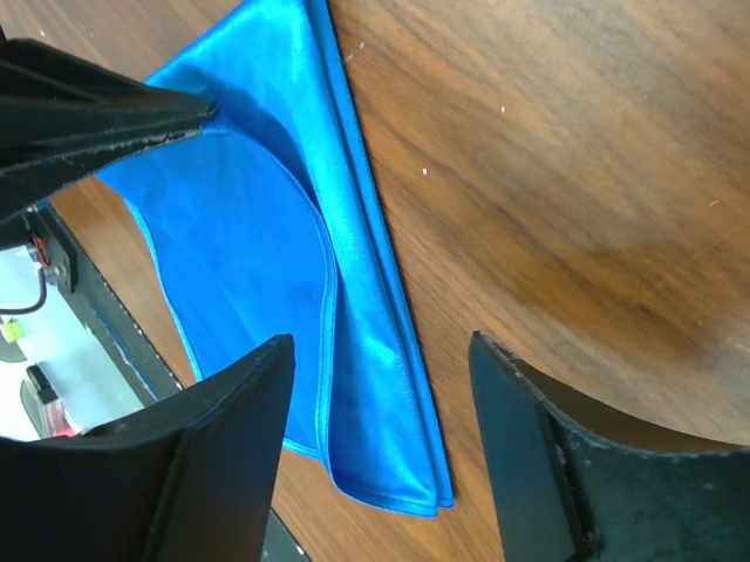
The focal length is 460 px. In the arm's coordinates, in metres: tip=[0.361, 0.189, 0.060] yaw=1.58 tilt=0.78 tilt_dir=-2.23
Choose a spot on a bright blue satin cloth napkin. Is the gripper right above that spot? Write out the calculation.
Bright blue satin cloth napkin: pixel (259, 216)
Where the gripper would land: (455, 293)
Error right in the picture ~ -0.117 m
Error up in the picture ~ 0.013 m
Picture right, in the arm's axes = (cos(yaw), sin(yaw)) = (cos(1.58), sin(1.58)) = (-0.009, 1.000)
Picture up, in the arm's axes = (-sin(yaw), cos(yaw)) = (-1.000, -0.009)
Move = error right * picture right + error up * picture up = -0.117 * (-0.009, 1.000) + 0.013 * (-1.000, -0.009) = (-0.012, -0.117) m
Target = tip + move = (0.361, 0.189) + (-0.012, -0.117) = (0.349, 0.072) m
Length of the move = sqrt((-0.012)**2 + (-0.117)**2) = 0.118 m
Lined up (within 0.02 m)? 0.118 >= 0.02, so no
